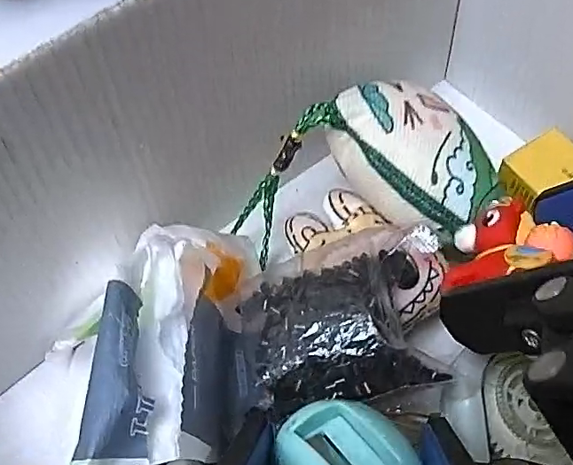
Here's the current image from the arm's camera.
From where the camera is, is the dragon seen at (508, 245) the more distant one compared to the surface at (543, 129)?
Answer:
No.
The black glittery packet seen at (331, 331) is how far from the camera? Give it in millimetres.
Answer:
Around 173 mm.
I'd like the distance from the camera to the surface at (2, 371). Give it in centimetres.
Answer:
21.1 cm from the camera.
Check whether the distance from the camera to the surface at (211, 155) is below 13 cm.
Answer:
No.
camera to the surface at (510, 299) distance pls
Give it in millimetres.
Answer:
Looks like 147 mm.
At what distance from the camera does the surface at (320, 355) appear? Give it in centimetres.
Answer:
16.8 cm, roughly.
